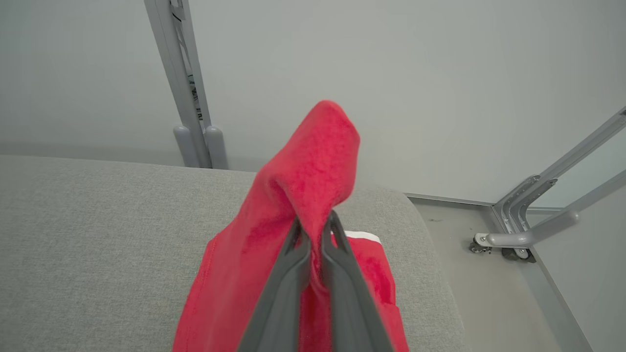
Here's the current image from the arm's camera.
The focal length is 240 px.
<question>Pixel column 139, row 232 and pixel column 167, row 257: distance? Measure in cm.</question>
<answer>Approximately 5.0 centimeters.</answer>
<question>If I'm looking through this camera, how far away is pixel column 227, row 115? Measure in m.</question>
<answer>Roughly 0.573 meters.</answer>
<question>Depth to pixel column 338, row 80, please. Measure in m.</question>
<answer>Approximately 0.504 meters.</answer>
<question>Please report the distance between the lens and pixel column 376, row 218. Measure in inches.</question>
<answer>Roughly 14.0 inches.</answer>
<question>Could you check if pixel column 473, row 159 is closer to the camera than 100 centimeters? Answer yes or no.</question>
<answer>yes</answer>
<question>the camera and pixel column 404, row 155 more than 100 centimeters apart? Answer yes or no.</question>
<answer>no</answer>
